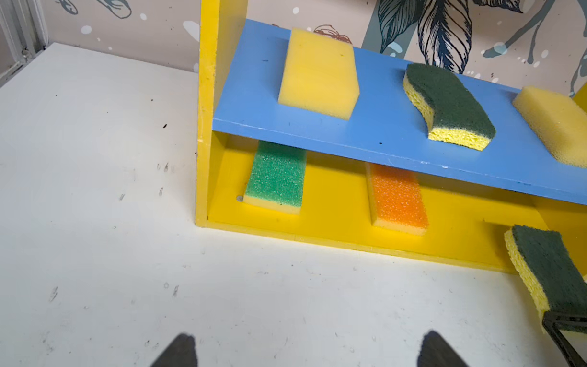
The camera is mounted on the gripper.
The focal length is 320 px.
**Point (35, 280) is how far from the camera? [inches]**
11.8 inches.

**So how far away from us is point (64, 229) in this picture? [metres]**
0.334 metres.

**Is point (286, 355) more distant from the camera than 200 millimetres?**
Yes.

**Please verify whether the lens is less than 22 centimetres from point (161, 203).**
No.

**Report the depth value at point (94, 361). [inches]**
10.7 inches.

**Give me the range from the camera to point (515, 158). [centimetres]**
32.8 centimetres.

